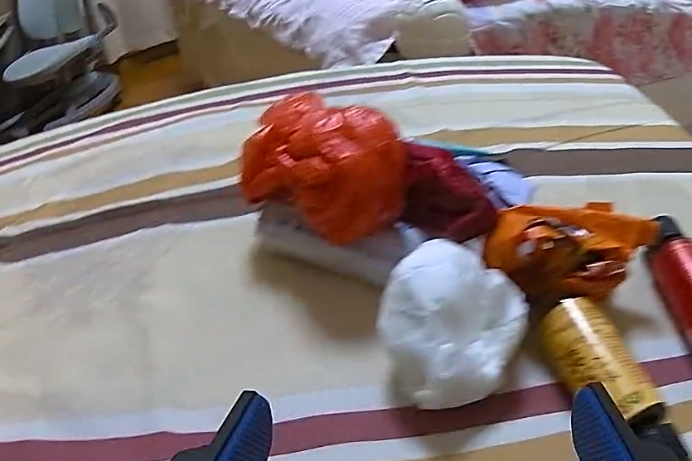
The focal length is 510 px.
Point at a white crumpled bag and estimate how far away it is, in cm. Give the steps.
Position in the image: (452, 330)
Endpoints: (421, 409), (476, 250)
Span in pixels = √((476 - 421)² + (409 - 250)²) = 168 px
True span ≈ 5.5 cm
Depth = focal length · true span / span in pixels = 510 · 5.5 / 168 = 16.7 cm
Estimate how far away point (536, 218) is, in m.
0.188
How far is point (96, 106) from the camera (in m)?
1.811
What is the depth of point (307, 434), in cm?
15.7
